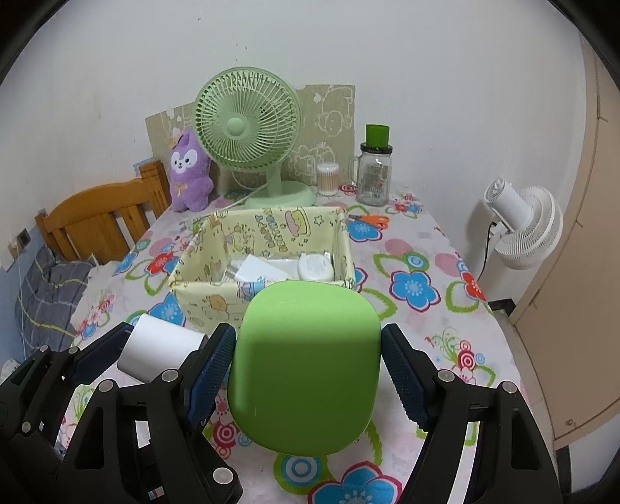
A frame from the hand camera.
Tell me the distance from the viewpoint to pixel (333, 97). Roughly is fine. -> That's 49 centimeters.
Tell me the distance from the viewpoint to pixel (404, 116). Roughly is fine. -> That's 51 centimeters.
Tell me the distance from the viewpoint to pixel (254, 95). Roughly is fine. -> That's 31 centimeters.
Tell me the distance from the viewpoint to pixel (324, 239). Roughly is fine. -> That's 35 centimeters.
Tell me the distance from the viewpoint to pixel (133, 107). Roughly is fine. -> That's 45 centimeters.
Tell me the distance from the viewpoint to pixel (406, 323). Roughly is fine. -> That's 29 centimeters.
